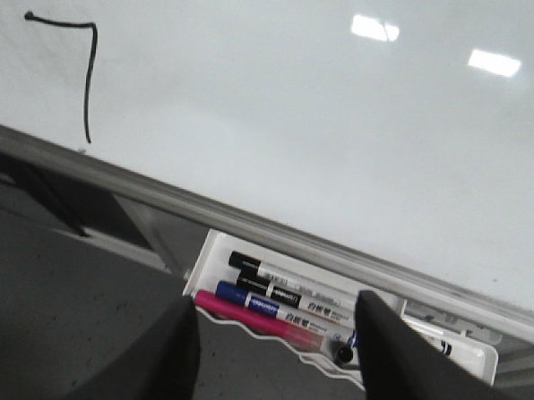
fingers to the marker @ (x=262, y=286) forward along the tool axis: 10.7 in.
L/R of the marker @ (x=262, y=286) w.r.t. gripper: Left.
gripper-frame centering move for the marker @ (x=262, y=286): Left by 0.4 in, then down by 6.0 in.
